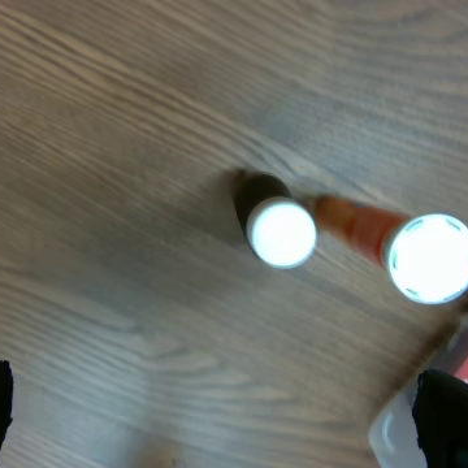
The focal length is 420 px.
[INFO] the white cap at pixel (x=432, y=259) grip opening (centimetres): 3.4
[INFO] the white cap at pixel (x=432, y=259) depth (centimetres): 16.2
